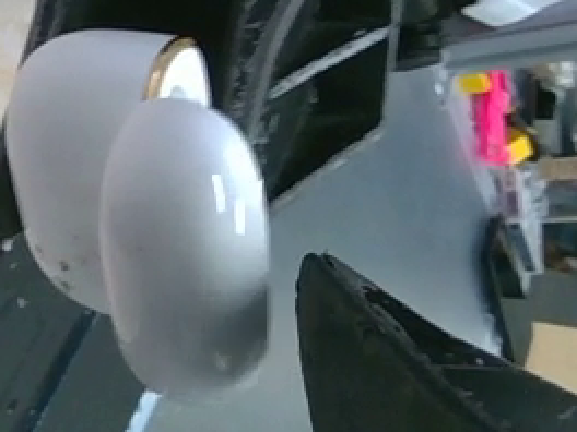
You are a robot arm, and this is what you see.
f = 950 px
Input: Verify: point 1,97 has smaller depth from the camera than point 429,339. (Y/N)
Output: N
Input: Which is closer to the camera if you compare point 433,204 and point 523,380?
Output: point 523,380
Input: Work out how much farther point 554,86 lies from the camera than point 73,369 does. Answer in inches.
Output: 30.7 in
